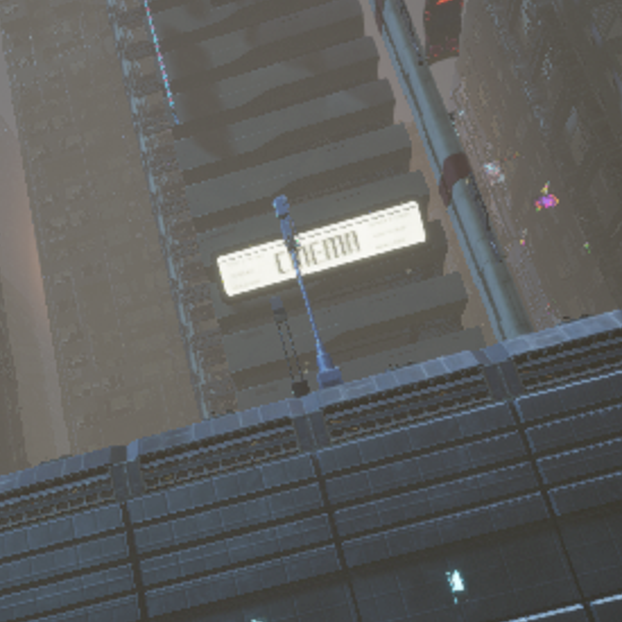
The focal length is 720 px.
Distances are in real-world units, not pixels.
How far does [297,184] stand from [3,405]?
76.2ft

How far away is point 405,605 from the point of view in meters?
19.7

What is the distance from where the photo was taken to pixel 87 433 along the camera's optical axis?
62.6m

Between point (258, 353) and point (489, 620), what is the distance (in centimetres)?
1862

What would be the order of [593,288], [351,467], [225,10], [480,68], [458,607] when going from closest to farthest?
[458,607], [351,467], [225,10], [593,288], [480,68]

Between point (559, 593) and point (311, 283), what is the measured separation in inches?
810

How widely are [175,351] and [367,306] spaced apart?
33231 mm

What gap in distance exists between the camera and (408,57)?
31.0 m

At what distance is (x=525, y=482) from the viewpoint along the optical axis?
68.5ft

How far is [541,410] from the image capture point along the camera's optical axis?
2177cm

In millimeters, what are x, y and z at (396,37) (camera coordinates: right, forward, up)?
(3210, 31651, 10624)

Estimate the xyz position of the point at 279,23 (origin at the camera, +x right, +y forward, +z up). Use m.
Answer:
(-2.10, 43.87, 15.74)

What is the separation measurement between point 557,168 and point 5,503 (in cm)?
3693

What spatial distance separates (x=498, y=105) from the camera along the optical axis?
56660 mm

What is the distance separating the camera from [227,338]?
35.9 m

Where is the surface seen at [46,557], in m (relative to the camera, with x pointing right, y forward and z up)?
(-8.07, 20.44, -7.53)

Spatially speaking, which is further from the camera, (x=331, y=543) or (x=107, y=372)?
(x=107, y=372)

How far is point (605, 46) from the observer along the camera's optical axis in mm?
41099

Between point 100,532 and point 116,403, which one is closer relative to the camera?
point 100,532

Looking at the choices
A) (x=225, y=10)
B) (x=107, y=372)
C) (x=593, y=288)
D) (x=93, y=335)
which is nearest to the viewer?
(x=225, y=10)

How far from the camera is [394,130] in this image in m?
40.4

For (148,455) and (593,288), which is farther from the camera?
(593,288)

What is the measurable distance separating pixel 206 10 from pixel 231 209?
13202 millimetres
